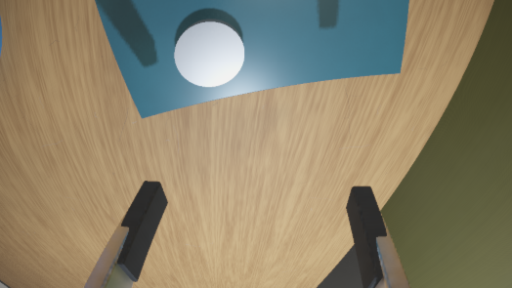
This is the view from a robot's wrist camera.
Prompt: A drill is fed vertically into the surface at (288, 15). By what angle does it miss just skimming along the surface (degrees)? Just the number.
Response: 90

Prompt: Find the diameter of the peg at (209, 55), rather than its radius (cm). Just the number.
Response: 3.6

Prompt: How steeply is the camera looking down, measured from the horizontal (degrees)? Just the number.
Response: 50

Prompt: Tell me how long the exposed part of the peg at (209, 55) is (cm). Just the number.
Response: 0.8

